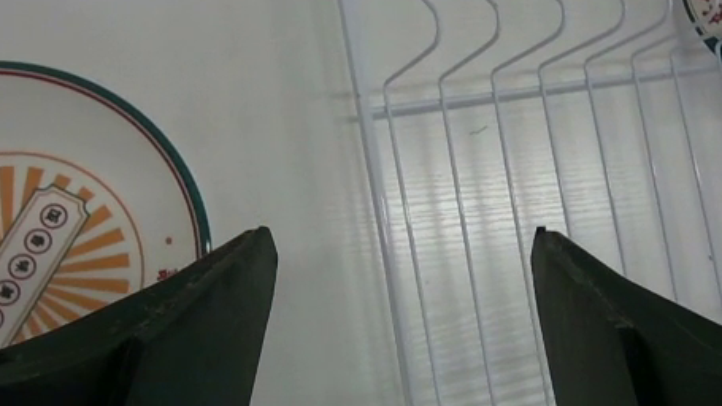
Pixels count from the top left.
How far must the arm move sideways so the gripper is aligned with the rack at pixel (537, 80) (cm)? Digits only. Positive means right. 7.5
